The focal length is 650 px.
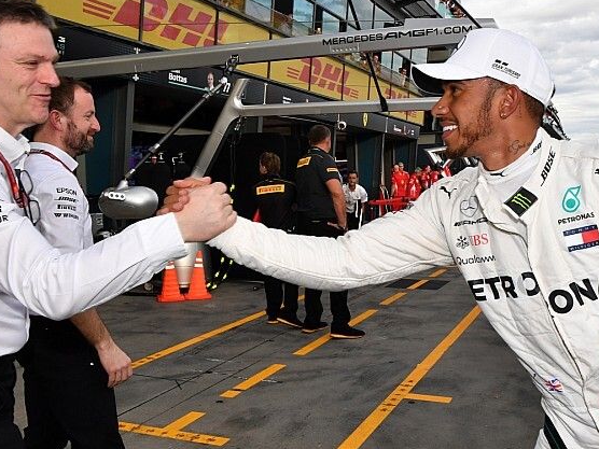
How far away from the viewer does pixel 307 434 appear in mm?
4443

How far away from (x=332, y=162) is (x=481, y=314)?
2.94m

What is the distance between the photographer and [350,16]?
65.1ft

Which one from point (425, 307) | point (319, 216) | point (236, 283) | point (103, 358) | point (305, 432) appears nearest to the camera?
point (103, 358)

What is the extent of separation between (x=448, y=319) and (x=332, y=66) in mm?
11881

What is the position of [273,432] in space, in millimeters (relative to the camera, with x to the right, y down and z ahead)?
(-182, 1441, 4471)

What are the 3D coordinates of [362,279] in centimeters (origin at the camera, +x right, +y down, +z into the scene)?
(22, 19, 226)

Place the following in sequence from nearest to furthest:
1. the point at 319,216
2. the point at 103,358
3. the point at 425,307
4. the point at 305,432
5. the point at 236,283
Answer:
the point at 103,358, the point at 305,432, the point at 319,216, the point at 425,307, the point at 236,283

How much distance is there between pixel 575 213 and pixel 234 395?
3.90 meters

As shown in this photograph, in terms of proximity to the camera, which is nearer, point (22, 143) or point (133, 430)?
point (22, 143)

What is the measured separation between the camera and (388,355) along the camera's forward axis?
647 centimetres

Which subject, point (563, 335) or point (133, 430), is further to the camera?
point (133, 430)

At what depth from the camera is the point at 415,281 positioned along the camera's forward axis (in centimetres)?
1140

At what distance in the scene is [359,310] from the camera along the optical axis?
8.76m

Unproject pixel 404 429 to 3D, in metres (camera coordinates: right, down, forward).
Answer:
(0.75, 1.45, 4.53)

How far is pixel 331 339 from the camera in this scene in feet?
23.3

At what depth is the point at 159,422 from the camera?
463 cm

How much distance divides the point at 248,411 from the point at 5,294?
10.4 ft

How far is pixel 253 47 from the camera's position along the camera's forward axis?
5814 mm

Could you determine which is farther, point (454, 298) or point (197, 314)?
point (454, 298)

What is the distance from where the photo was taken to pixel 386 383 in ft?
18.2

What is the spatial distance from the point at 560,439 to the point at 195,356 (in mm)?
4753

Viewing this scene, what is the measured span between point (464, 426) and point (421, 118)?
79.9 feet
